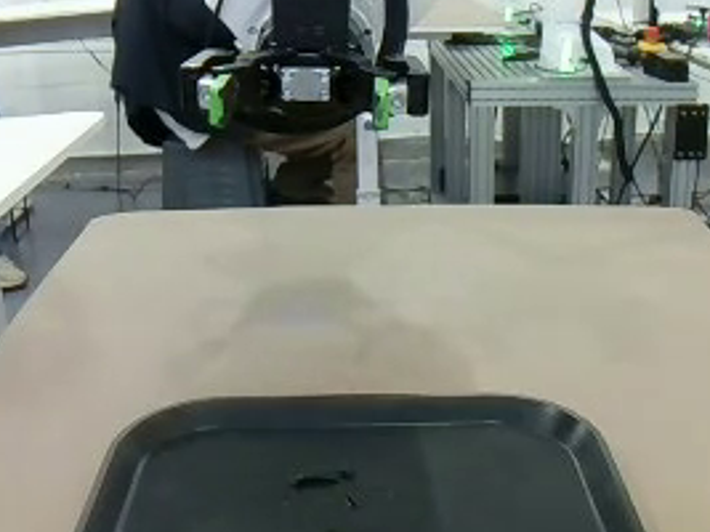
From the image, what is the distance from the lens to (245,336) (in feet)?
2.164

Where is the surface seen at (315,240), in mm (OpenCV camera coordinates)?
(-35, -23, 838)

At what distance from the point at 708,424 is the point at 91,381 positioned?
0.386m

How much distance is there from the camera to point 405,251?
815 mm

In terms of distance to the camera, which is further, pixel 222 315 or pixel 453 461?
pixel 222 315

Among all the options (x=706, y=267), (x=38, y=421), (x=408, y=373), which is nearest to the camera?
(x=38, y=421)

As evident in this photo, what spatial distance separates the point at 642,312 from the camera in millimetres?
690

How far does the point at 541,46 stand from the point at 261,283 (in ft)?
6.674

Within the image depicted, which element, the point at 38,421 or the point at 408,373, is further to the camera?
the point at 408,373

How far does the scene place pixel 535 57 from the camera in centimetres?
272.8

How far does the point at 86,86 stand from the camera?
3852 mm

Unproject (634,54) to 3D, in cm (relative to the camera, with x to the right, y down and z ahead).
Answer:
(77.3, -59.9, 255.9)

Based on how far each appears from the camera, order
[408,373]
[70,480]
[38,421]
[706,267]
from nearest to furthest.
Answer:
[70,480] → [38,421] → [408,373] → [706,267]

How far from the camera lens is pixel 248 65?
0.584 metres

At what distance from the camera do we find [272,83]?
1.939 ft

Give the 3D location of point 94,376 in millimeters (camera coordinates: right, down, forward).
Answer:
(-170, 70, 604)

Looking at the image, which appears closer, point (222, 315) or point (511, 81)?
point (222, 315)

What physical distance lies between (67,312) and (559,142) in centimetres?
226.5

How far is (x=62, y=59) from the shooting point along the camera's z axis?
12.474ft

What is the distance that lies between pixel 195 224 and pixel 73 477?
0.432m

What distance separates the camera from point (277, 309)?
2.292 ft

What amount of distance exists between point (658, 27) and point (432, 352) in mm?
2441

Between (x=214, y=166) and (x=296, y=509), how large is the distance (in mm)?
2124
